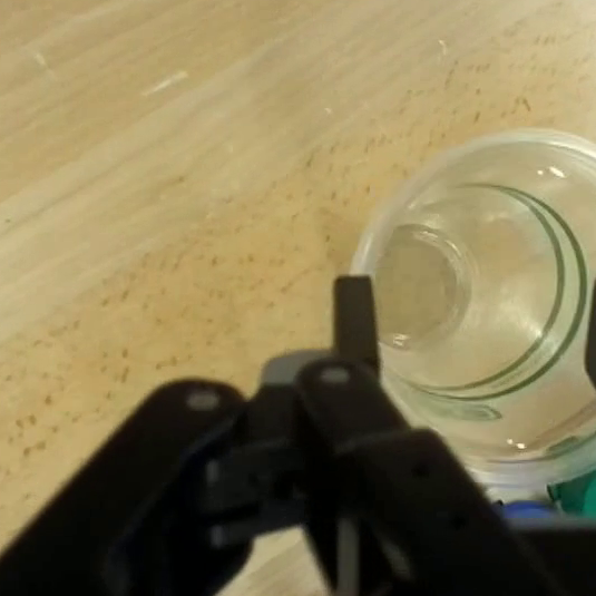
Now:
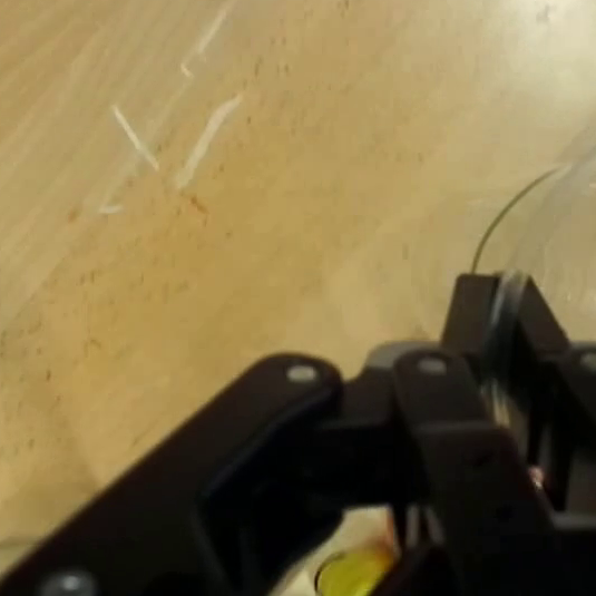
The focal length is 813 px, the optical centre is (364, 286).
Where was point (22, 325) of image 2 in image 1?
[473, 62]
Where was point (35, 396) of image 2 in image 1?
[459, 131]
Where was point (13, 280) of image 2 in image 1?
[482, 17]
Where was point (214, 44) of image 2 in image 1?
out of view
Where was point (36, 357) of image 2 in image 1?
[473, 95]
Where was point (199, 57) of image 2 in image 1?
out of view
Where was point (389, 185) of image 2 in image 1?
out of view
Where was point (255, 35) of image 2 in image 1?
out of view
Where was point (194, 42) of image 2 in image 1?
out of view
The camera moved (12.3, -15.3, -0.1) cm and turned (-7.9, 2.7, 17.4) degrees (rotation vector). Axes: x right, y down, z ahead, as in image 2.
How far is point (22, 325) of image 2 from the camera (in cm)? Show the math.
In image 1: (473, 62)
Lens distortion: small
Corrected for the turn = (473, 62) rotated by (7.9, -2.7, -17.4) degrees = (347, -80)
Parallax in y = -80 - 325 = -405 px
Pixels from centre = -80 - 286 = -366 px
Depth = (focal length * move down - pixels from centre * move ahead) / parallax = (813 * (-15.3) - (-366) * (-0.1)) / (-405) = (-12438.9 - 36.6) / (-405) = -12475.5 / (-405) = 30.8 cm
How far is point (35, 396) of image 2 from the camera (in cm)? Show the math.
In image 1: (459, 131)
Lens distortion: small
Corrected for the turn = (459, 131) rotated by (7.9, -2.7, -17.4) degrees = (354, -3)
Parallax in y = -3 - 396 = -399 px
Pixels from centre = -3 - 286 = -289 px
Depth = (focal length * move down - pixels from centre * move ahead) / parallax = (813 * (-15.3) - (-289) * (-0.1)) / (-399) = (-12438.9 - 28.9) / (-399) = -12467.8 / (-399) = 31.2 cm
